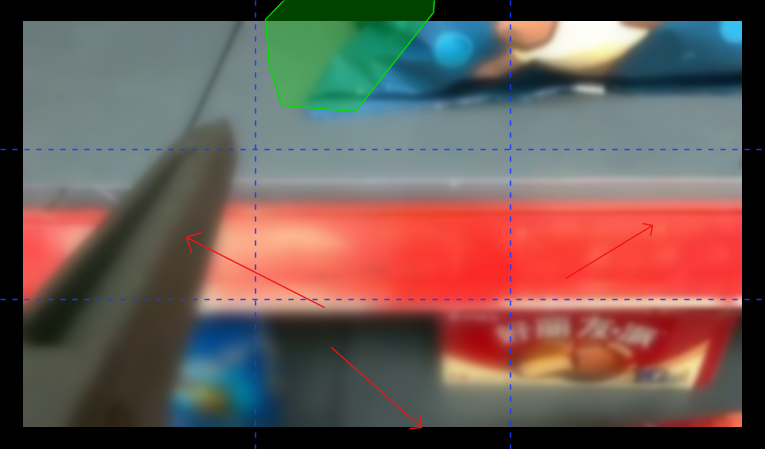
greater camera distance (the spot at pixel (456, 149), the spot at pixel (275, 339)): The spot at pixel (275, 339).
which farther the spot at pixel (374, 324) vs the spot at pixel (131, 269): The spot at pixel (374, 324).
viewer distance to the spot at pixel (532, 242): 235mm.
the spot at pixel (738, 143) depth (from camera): 239mm.
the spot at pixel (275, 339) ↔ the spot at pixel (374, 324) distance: 87mm.
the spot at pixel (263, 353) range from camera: 539mm.
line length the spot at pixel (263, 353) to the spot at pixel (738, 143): 395mm.
